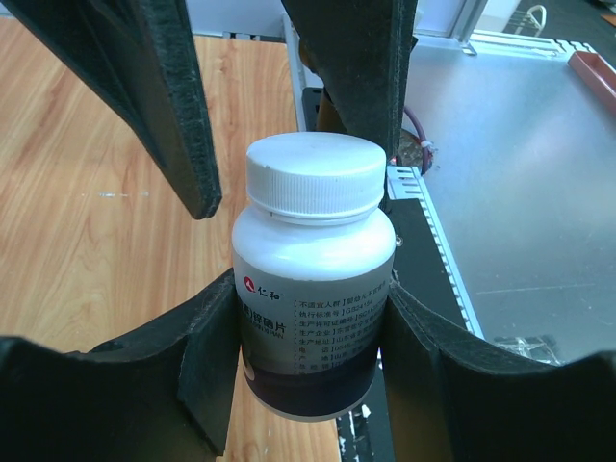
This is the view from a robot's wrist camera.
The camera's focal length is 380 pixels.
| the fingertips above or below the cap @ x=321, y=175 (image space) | below |
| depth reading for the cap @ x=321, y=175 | 4in |
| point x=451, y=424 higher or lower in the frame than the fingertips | lower |
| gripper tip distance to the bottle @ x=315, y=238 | 2in |
